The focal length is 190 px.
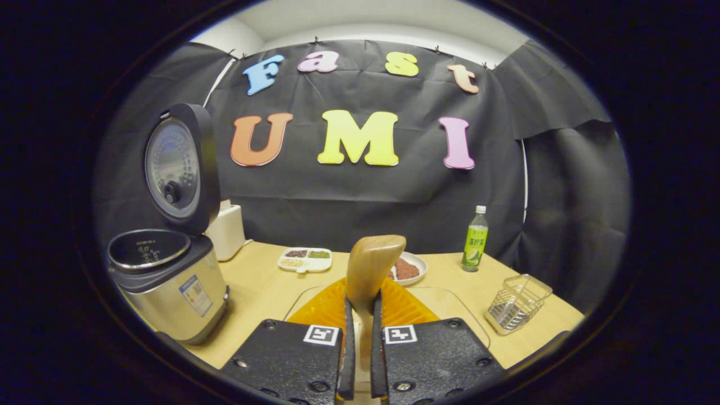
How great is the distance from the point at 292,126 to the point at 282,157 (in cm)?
17.0

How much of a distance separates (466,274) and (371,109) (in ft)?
2.702

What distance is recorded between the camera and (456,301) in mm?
295

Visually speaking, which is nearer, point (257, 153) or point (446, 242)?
point (257, 153)

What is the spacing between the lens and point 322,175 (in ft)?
2.376

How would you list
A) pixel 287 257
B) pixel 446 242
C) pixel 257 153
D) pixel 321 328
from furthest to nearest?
pixel 446 242 → pixel 257 153 → pixel 287 257 → pixel 321 328

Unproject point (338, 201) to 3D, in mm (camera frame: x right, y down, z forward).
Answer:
(-91, -26, 736)

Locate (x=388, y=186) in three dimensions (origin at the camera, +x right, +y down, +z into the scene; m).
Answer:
(0.119, -0.096, 0.744)

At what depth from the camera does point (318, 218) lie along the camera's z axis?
736 mm

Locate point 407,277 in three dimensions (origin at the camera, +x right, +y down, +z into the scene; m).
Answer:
(0.120, 0.204, 0.416)

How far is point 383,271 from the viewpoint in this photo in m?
0.095

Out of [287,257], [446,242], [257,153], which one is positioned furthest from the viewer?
[446,242]

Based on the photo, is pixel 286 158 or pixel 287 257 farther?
pixel 286 158

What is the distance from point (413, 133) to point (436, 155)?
153 millimetres

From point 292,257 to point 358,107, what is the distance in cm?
75.1

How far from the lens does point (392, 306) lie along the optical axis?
9.0cm

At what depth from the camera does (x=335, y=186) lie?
0.733 meters

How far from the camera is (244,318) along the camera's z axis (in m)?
0.201

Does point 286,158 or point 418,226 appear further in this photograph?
point 418,226

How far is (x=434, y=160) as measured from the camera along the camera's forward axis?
2.389 ft

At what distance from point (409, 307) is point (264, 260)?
509 millimetres

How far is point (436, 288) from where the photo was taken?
14.22 inches

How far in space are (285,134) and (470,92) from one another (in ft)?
3.389
